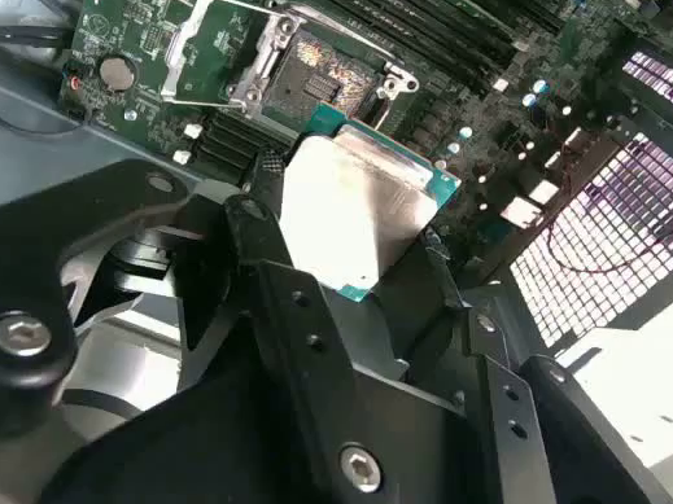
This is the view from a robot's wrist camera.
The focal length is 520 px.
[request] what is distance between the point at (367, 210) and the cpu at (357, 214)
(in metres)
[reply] Somewhere around 0.003 m.
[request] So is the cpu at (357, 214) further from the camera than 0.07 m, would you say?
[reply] yep
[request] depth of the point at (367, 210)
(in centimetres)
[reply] I'd say 14.4 cm.
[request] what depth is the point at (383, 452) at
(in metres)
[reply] Around 0.067 m.
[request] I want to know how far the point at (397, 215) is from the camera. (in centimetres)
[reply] Maybe 14.5 cm.
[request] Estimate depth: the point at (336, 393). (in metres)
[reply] Depth: 0.071 m.
